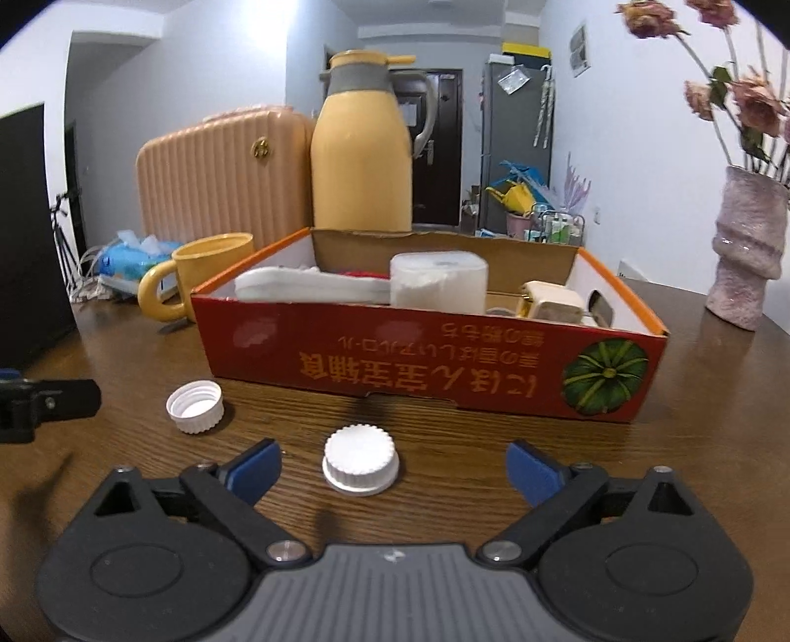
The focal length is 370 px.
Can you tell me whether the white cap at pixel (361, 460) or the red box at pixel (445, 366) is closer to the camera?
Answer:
The white cap.
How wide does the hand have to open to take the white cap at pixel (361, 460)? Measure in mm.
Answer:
41 millimetres.
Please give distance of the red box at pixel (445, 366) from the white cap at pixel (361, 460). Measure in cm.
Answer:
7.8 centimetres.
